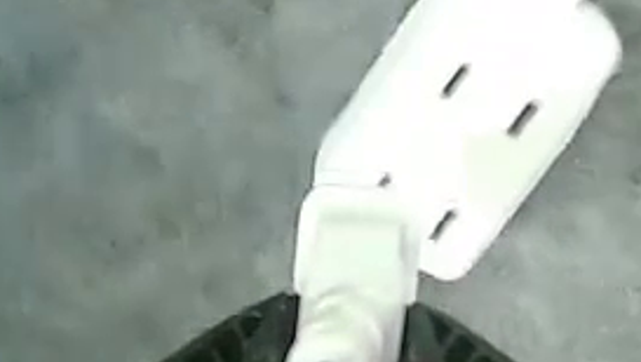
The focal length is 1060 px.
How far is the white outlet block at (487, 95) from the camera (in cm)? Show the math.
Physical size ≈ 3.1 cm
Endpoints: (397, 33), (561, 146)
Apparent size = √((561 − 397)² + (146 − 33)²) = 199 px
Depth = focal length × physical size / apparent size = 1060 × 3.1 / 199 = 16.5 cm
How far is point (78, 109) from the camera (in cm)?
18.2
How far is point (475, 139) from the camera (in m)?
0.162
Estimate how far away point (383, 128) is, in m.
0.163
